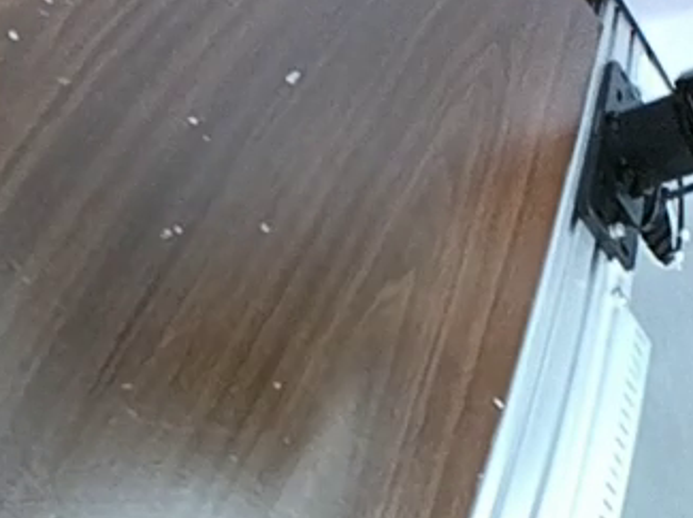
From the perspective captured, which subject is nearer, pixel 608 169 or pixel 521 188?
pixel 521 188

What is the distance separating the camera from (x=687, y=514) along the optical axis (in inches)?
18.49

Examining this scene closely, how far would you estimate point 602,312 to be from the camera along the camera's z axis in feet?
1.449

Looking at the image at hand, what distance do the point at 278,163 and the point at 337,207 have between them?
3.4 centimetres

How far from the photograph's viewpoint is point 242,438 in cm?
24.2

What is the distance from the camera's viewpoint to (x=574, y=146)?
48.5 centimetres

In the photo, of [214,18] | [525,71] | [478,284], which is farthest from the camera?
[525,71]

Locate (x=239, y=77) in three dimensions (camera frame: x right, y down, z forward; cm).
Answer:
(-4.3, -7.5, 28.9)

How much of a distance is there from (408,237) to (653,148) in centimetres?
25.1

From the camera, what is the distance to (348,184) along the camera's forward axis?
0.314m

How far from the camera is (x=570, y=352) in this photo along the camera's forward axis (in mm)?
404

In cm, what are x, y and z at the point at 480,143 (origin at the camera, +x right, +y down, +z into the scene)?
(7.5, -6.6, 39.9)

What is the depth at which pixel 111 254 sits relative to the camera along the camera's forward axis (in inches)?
9.01

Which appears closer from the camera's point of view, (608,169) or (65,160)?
(65,160)

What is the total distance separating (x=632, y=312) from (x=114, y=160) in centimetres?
37.2

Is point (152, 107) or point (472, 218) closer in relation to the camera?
point (152, 107)

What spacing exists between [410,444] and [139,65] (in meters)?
0.189

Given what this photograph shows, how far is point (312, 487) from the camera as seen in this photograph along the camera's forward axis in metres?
0.256

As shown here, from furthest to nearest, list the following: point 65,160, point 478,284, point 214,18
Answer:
1. point 478,284
2. point 214,18
3. point 65,160

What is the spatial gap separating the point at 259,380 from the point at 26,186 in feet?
0.349

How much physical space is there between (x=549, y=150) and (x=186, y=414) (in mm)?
315

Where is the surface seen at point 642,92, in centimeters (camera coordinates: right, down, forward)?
(27.3, -16.2, 62.4)

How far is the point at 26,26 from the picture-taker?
9.02 inches
